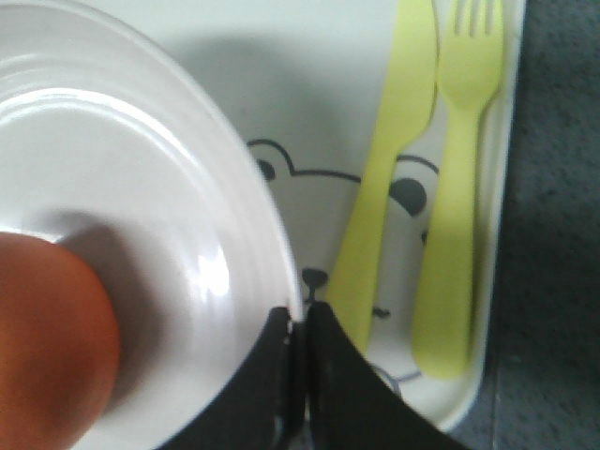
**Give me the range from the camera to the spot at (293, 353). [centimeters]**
approx. 9.7 cm

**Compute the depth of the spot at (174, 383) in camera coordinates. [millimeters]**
approx. 144 mm

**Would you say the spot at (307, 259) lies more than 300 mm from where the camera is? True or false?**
false

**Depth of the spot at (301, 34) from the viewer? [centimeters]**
approx. 21.9 cm

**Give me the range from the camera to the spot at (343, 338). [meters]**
approx. 0.094 m

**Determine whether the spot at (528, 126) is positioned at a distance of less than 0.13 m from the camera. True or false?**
false

